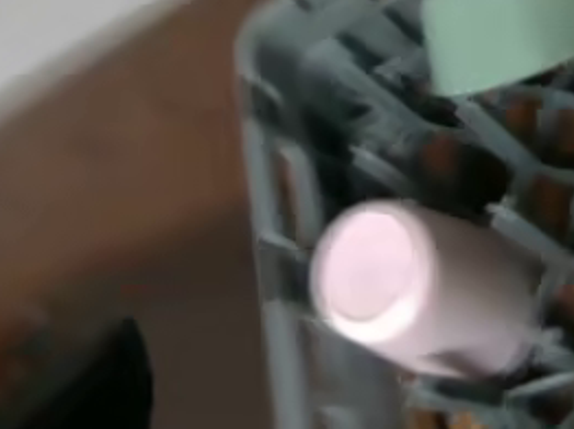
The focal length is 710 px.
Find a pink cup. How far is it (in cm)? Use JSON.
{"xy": [423, 283], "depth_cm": 26.9}
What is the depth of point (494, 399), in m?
0.320
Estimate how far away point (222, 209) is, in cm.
48.4
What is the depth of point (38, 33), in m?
0.623
